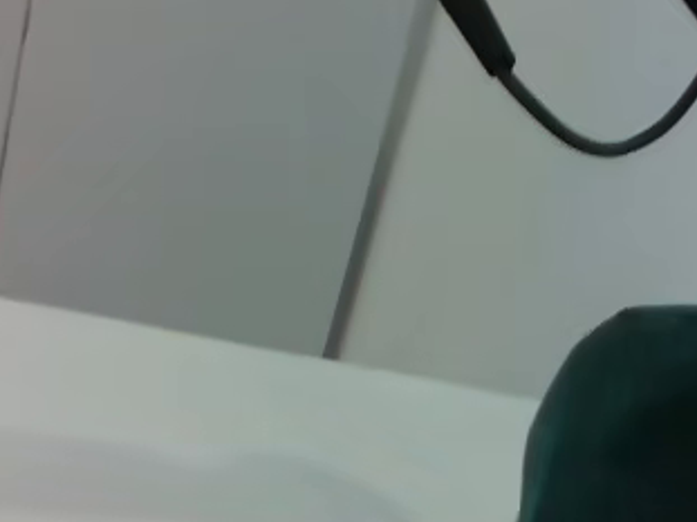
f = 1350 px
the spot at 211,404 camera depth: 61.1 cm
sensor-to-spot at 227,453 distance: 56.8 cm
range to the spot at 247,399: 62.9 cm
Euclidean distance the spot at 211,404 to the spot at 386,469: 8.3 cm
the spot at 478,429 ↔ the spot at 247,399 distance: 12.6 cm
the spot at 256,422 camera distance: 60.7 cm
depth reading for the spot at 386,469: 60.3 cm
